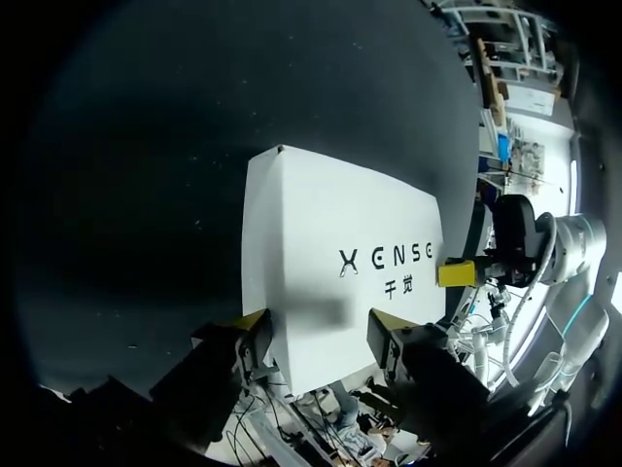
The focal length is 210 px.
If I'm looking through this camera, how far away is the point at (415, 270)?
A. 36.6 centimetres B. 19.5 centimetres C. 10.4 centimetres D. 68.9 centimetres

B

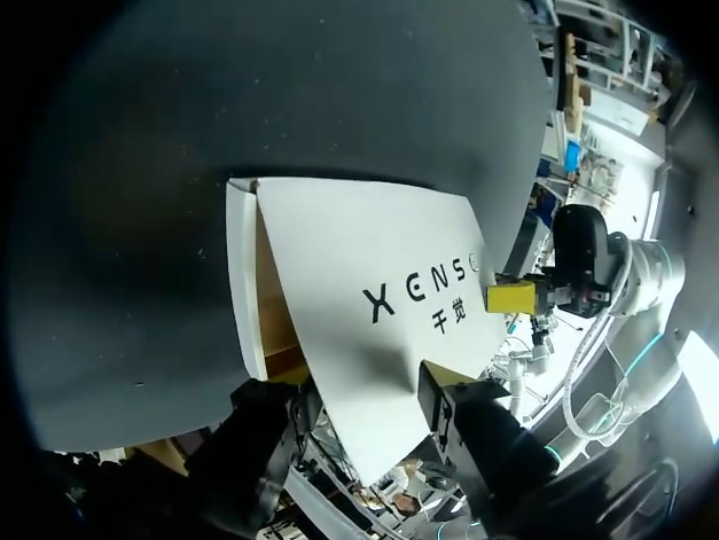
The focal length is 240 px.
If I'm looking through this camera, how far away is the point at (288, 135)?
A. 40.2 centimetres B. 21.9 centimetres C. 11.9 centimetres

C

